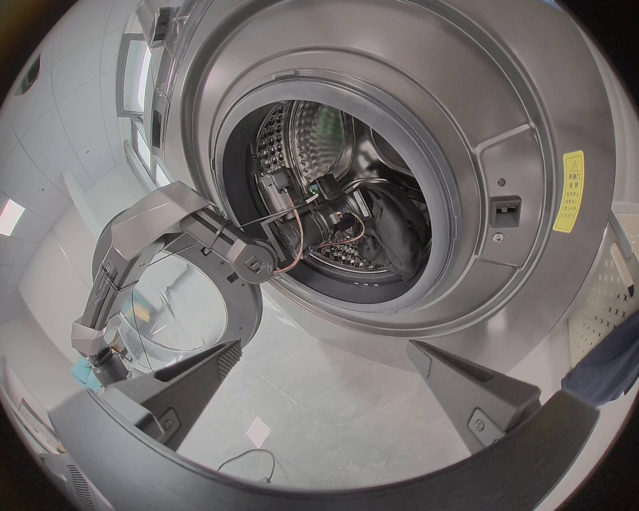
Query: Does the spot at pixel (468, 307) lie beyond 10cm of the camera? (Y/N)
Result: Y
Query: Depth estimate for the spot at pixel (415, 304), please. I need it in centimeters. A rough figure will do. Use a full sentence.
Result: The spot at pixel (415, 304) is at a depth of 19cm.
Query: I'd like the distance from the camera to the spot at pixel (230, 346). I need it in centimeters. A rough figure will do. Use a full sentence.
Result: The camera is separated from the spot at pixel (230, 346) by 8cm.
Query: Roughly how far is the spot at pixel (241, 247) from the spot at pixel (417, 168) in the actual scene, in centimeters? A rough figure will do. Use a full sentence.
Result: The direct distance between the spot at pixel (241, 247) and the spot at pixel (417, 168) works out to 20cm.
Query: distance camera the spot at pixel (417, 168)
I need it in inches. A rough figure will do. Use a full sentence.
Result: Along the camera's viewing axis, the spot at pixel (417, 168) is 4in out.
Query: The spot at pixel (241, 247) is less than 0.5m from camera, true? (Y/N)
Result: Y
